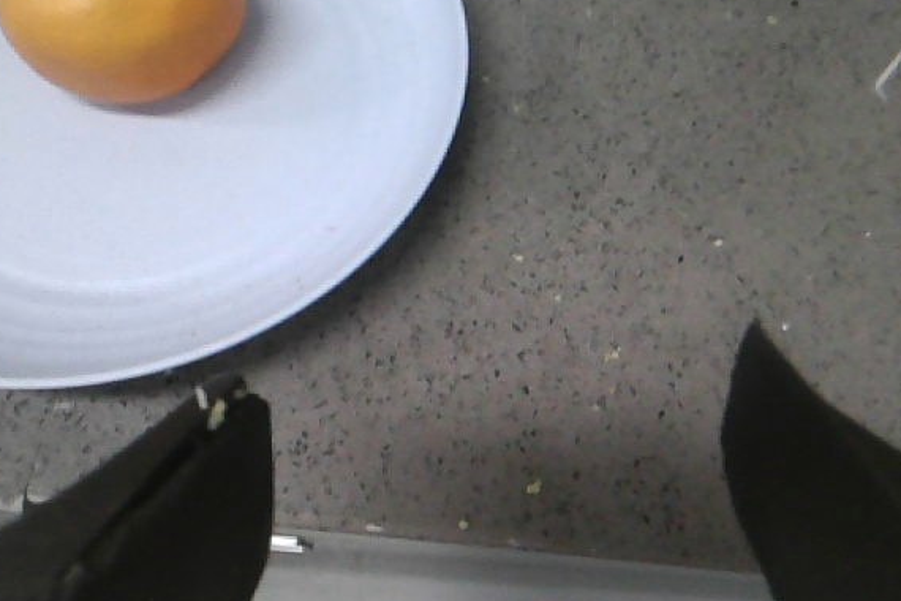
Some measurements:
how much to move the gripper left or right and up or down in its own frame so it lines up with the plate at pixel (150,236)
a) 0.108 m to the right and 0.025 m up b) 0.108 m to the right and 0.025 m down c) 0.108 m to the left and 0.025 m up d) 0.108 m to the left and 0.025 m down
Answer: d)
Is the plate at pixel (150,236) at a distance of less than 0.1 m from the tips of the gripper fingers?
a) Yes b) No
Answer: b)
